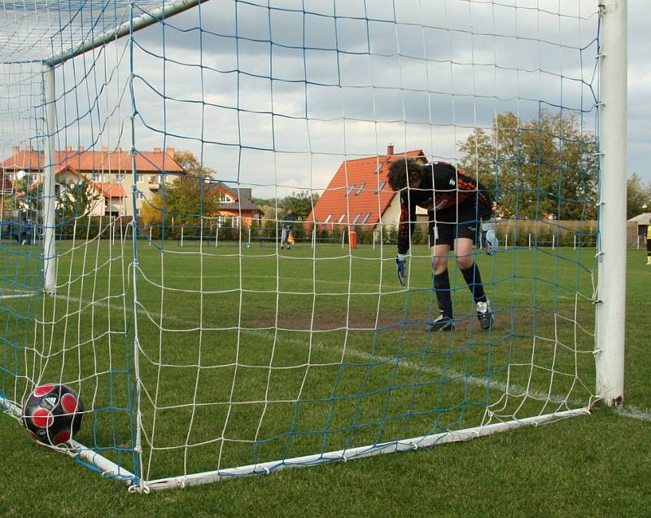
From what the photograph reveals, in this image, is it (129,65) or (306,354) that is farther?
(306,354)

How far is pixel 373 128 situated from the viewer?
409 centimetres

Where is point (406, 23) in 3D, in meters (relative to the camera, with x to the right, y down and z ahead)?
(0.49, -1.44, 4.26)

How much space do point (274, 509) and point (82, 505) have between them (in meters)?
0.77

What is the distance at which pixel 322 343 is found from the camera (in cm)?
632

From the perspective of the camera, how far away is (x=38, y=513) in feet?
8.94

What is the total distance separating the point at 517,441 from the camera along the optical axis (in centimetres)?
371

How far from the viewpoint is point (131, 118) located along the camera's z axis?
2.95 meters

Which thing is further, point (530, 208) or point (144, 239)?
point (530, 208)

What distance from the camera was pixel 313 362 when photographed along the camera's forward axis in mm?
5539

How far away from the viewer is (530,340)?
6742 millimetres

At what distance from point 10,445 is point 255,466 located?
136cm

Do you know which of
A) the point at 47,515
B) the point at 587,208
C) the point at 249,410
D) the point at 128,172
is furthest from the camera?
the point at 587,208

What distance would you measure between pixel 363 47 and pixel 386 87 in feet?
0.92

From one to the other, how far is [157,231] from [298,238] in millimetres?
3313

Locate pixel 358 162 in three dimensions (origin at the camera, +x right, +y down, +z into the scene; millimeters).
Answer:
(206, -602, 4352)

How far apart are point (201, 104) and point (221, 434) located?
1708 millimetres

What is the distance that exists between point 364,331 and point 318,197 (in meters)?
2.71

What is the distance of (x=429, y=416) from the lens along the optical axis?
13.3 ft

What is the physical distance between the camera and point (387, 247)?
753 centimetres

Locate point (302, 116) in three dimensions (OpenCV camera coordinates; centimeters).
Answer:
(-12, -76, 372)

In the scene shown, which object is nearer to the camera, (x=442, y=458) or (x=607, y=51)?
(x=442, y=458)

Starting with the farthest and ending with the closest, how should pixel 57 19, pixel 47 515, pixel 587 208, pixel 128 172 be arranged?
pixel 57 19
pixel 587 208
pixel 128 172
pixel 47 515
